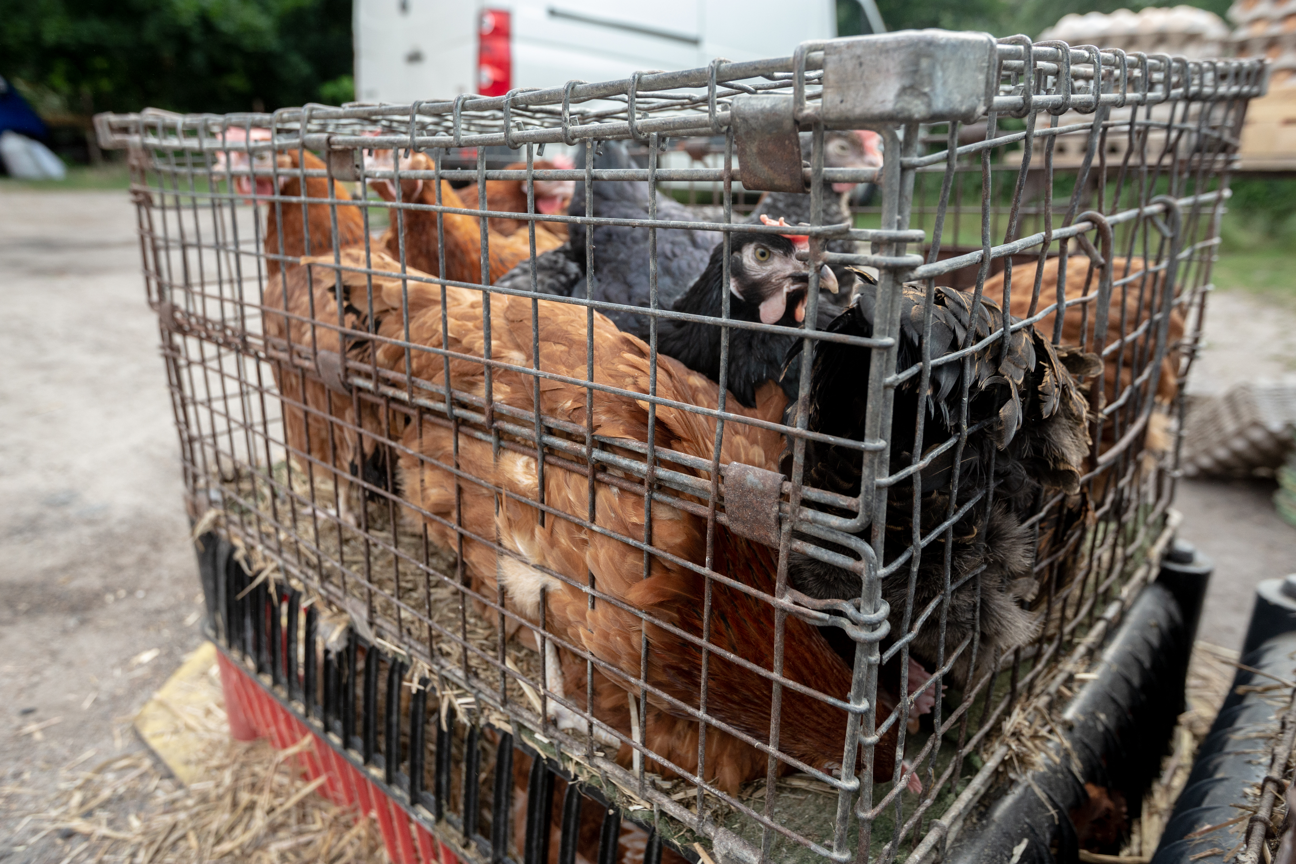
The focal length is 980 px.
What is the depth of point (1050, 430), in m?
0.475
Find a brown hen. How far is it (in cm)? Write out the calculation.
Position in the image: (616, 513)
Opposite edges: (414, 284), (822, 770)
Size in pixels = sqrt((822 - 414)^2 + (770 - 284)^2) = 635 px
True size: about 33.0 cm
Depth = focal length * true size / size in pixels = 980 * 33.0 / 635 = 50.9 cm
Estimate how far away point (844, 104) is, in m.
0.330
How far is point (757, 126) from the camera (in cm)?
35.0
